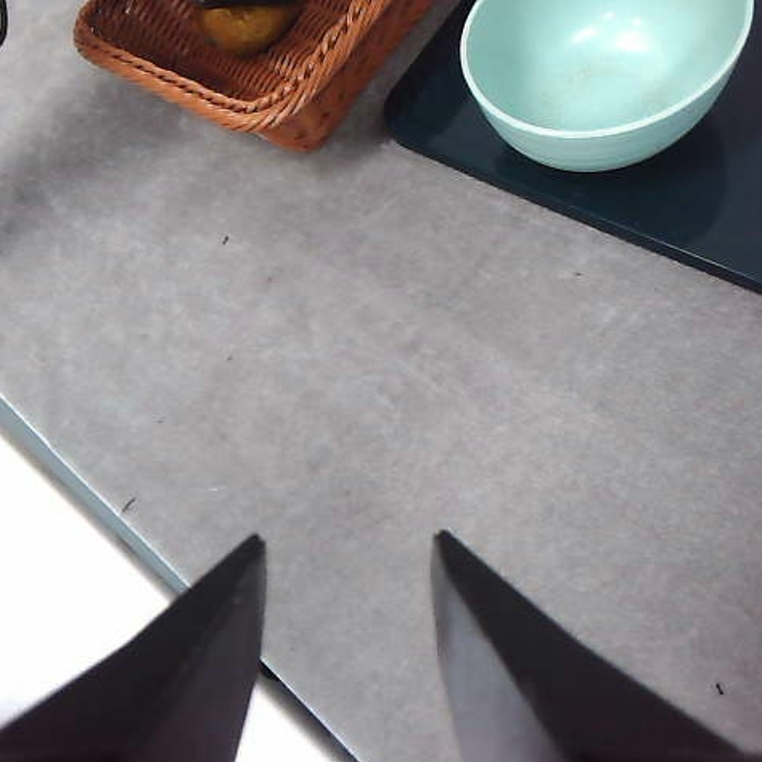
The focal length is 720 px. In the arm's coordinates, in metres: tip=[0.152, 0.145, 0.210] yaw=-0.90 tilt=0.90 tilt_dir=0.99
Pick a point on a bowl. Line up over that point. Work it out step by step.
Bowl: at (605, 74)
Spot straight below the gripper: (526, 668)
Offset right in the image ≈ 0.072 m
Offset up in the image ≈ 0.282 m
Image right, in the arm's axes = (cos(yaw), sin(yaw)) = (cos(-0.90), sin(-0.90)) = (0.622, -0.783)
Image up, in the arm's axes = (-sin(yaw), cos(yaw)) = (0.783, 0.622)
Move = offset right × image right + offset up × image up = 0.072 × (0.622, -0.783) + 0.282 × (0.783, 0.622) = (0.266, 0.119) m
Goal = tip + move = (0.152, 0.145) + (0.266, 0.119) = (0.418, 0.264) m
Distance to move = √(0.266² + 0.119²) = 0.291 m
Lined up to begin with (within 0.02 m)? 0.291 ≥ 0.02, so no
